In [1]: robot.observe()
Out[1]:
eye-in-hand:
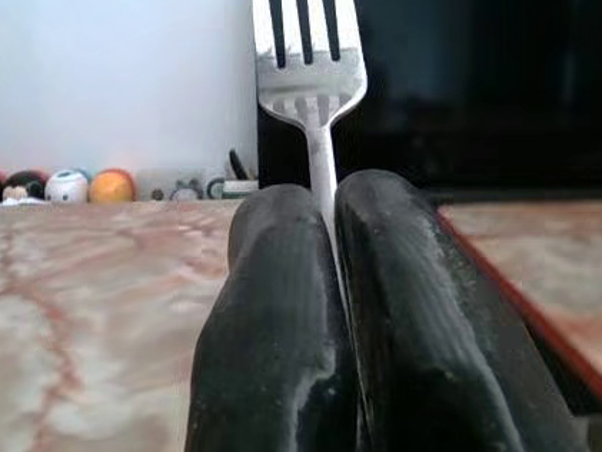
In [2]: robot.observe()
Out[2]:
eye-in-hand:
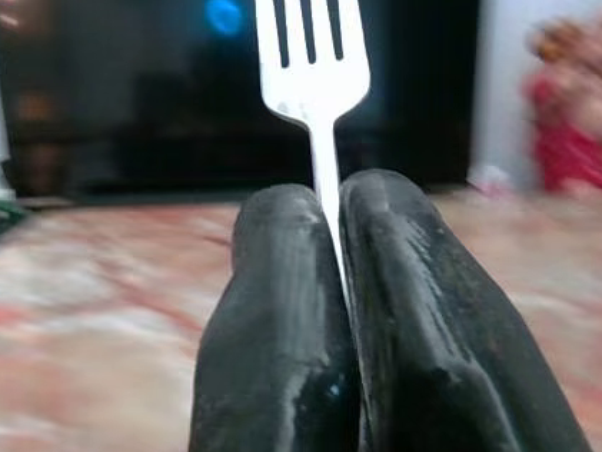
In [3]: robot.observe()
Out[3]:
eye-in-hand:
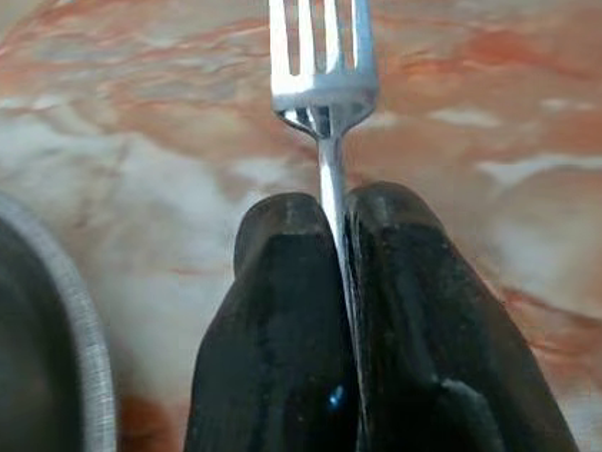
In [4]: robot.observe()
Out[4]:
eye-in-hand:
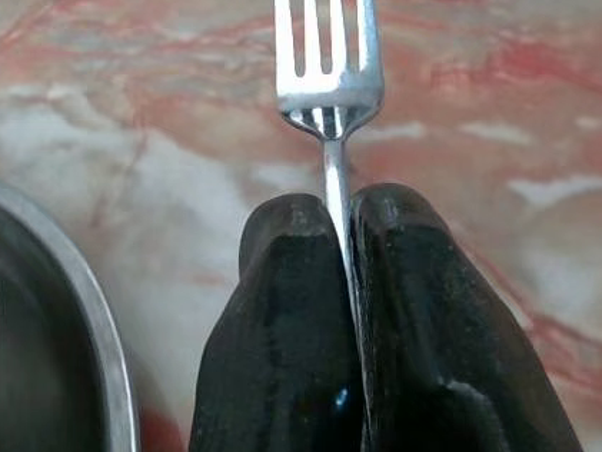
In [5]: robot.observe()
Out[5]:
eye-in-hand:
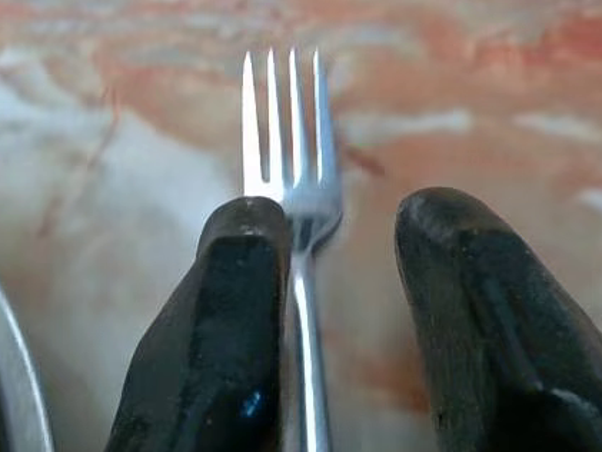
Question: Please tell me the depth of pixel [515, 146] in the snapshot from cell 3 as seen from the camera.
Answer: Its depth is about 19.2 centimeters.

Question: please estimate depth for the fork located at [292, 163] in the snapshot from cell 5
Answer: Approximately 14.5 centimeters.

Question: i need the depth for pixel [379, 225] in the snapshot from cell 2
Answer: It's about 7.8 centimeters away.

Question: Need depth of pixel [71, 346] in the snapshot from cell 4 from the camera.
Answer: Depth: 12.2 centimeters.

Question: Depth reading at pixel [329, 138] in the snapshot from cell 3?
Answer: Maybe 12.2 centimeters.

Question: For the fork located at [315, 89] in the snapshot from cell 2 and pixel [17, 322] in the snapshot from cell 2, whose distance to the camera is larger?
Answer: Looks like pixel [17, 322] in the snapshot from cell 2.

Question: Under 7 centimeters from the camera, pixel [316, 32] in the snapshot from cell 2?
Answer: No

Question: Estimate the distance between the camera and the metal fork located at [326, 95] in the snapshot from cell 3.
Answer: Estimated at 12.2 centimeters.

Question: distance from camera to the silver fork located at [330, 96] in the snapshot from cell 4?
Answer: Roughly 12.2 centimeters from the viewpoint.

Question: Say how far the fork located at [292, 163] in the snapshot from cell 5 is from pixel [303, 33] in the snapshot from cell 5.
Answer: Close to 5.9 centimeters.

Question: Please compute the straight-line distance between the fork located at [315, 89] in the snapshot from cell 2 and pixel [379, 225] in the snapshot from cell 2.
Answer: I get 4.8 centimeters.

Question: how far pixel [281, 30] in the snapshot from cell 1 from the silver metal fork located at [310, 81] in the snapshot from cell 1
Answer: That's roughly 1.7 centimeters.

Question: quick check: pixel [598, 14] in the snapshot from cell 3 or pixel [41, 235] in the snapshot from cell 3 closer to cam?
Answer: Pixel [41, 235] in the snapshot from cell 3.

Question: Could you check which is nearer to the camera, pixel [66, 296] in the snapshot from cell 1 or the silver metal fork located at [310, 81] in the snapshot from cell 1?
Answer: I'd say the silver metal fork located at [310, 81] in the snapshot from cell 1.

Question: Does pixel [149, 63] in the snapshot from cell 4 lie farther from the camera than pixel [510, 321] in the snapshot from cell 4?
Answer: Yes

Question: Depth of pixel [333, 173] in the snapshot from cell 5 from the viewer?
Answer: Looks like 14.3 centimeters.

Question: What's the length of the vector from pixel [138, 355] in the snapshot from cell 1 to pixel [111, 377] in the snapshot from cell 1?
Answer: Straight line: 3.1 centimeters.

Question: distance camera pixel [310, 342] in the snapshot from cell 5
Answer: Roughly 11.5 centimeters from the viewpoint.

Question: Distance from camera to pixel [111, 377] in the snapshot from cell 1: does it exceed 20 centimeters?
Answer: Yes

